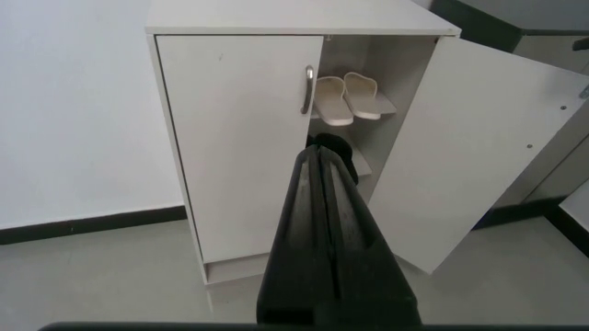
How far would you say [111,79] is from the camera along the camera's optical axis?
680 mm

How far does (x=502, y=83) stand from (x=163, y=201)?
36.96 inches

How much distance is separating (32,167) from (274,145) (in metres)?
0.68

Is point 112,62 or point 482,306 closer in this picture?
point 112,62

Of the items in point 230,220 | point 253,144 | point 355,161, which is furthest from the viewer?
point 355,161

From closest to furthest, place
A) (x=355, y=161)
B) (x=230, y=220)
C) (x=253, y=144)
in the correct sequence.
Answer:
1. (x=253, y=144)
2. (x=230, y=220)
3. (x=355, y=161)

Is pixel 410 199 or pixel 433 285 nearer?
pixel 410 199

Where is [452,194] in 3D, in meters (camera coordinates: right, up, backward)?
(0.356, -0.060, -0.672)

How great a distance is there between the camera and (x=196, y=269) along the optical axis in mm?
927

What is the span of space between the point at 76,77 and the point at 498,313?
1.35m

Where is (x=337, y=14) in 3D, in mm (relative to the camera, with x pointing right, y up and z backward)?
(72, 252, -494)

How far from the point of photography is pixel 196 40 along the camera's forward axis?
396 millimetres

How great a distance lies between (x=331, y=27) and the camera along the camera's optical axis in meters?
0.45

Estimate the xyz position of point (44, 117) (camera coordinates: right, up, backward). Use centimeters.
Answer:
(-58.1, 11.7, -70.1)

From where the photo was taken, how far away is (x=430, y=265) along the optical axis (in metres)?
0.83

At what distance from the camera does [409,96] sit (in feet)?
2.09

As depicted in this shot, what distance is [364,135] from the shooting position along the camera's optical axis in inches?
33.65

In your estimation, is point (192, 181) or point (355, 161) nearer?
point (192, 181)

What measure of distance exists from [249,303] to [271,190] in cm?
42.0

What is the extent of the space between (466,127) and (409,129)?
0.359ft

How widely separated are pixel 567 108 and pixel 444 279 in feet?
2.35

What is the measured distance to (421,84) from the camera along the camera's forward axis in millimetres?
583

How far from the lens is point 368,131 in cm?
83.4
